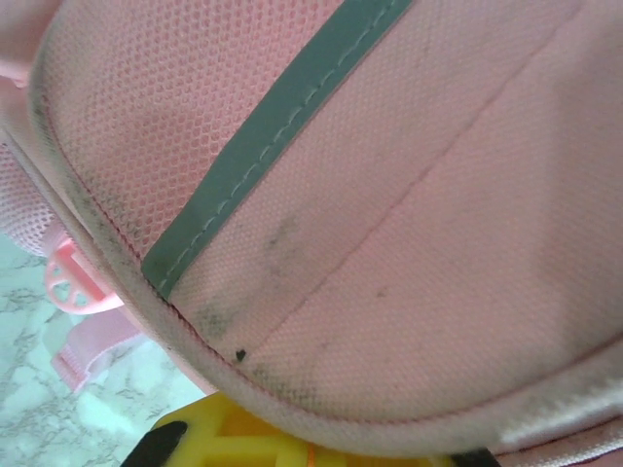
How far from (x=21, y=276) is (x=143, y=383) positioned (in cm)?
10.7

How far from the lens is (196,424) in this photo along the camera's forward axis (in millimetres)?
64

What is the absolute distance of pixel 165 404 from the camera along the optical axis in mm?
217

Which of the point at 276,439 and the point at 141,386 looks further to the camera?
the point at 141,386

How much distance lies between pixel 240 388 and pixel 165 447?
0.57 inches

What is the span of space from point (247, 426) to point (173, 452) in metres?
0.013

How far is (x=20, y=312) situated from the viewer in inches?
9.48

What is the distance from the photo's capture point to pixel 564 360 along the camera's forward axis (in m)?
0.056

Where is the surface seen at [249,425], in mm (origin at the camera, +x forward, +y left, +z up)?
(65, 10, -32)

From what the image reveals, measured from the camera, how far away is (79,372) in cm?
22.7

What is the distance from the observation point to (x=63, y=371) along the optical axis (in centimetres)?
23.1

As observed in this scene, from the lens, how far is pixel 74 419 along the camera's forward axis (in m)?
0.231

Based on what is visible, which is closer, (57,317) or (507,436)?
(507,436)

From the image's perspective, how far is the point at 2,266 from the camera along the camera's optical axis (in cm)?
24.4

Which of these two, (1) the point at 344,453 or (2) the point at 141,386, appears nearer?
(1) the point at 344,453

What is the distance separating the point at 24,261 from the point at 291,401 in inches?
9.89

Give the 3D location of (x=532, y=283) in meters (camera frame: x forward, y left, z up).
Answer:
(0.061, -0.035, -0.008)

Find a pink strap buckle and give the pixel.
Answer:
(69, 282)
